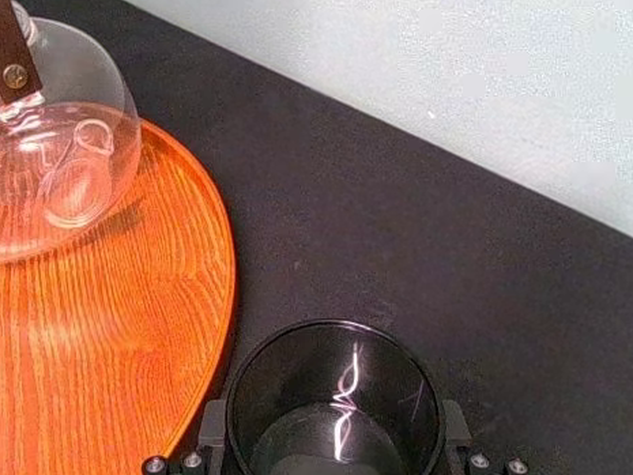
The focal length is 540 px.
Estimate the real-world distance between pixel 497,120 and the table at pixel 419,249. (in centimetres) 9.5 cm.
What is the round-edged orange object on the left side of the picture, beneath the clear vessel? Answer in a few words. A round wood-grain tray or board
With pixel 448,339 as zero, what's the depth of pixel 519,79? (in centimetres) 4.4 cm.
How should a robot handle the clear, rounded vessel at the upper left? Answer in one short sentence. Grip it gently and keep it from knocking into anything, as it looks like breakable glass.
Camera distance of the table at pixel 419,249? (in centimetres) 29.4 cm.
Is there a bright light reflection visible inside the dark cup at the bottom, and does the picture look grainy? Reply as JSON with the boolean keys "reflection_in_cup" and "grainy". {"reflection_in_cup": true, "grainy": true}
